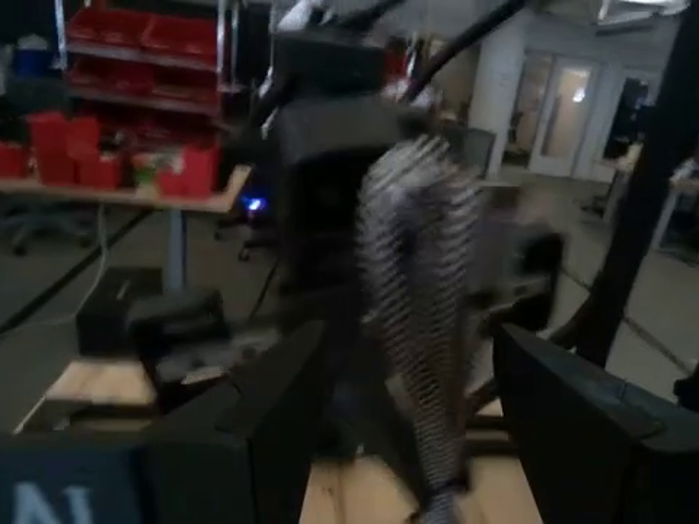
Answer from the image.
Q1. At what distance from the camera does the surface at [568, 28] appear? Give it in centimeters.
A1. 569.1

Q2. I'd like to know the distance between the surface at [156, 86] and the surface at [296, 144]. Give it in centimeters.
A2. 464.7

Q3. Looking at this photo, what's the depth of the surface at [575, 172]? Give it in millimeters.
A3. 6192

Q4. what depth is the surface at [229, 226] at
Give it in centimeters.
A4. 432.2

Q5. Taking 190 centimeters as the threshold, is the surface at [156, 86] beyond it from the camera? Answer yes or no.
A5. yes

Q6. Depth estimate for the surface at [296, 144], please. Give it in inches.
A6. 6.6

